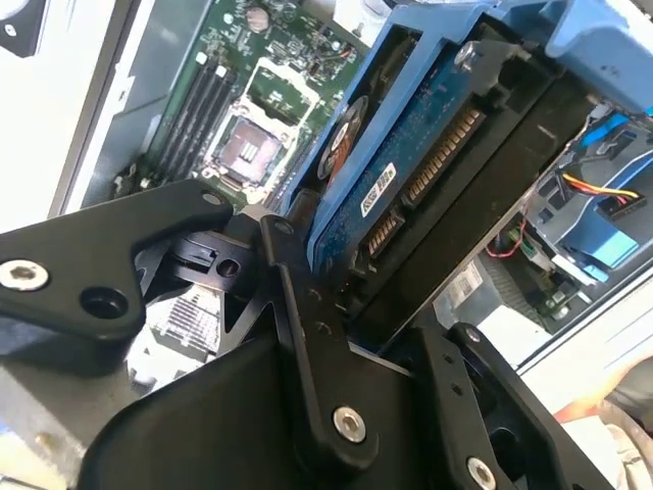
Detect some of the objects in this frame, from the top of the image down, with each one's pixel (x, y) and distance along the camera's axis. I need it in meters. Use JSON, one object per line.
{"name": "green motherboard", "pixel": [286, 62], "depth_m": 0.384}
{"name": "black plastic part", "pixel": [611, 207], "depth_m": 0.271}
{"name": "black plastic part", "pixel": [546, 214], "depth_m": 0.341}
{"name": "black plastic part", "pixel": [398, 217], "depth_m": 0.093}
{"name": "black plastic part", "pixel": [448, 225], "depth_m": 0.089}
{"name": "black plastic part", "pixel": [85, 321], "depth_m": 0.060}

